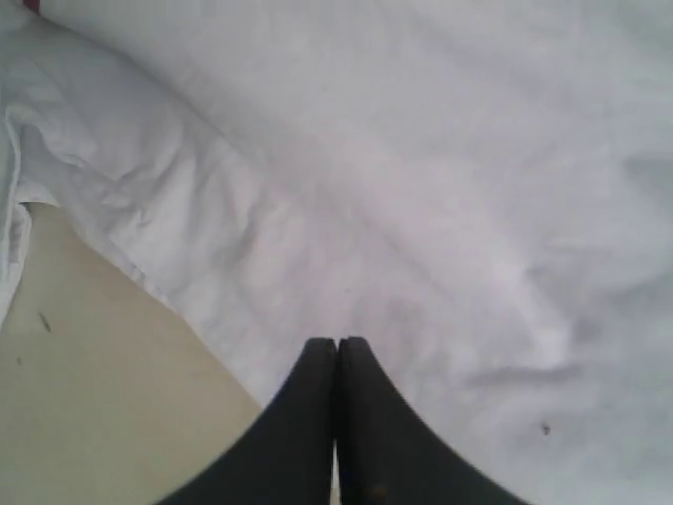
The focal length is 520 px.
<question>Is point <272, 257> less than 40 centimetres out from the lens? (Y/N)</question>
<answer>Y</answer>
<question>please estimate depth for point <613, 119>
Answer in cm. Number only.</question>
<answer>18.5</answer>
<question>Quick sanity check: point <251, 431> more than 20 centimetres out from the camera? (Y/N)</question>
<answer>N</answer>
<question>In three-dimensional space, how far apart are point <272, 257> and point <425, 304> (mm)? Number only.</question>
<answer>75</answer>
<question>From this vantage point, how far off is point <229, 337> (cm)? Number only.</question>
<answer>25.1</answer>
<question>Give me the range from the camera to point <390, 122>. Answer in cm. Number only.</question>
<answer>21.9</answer>
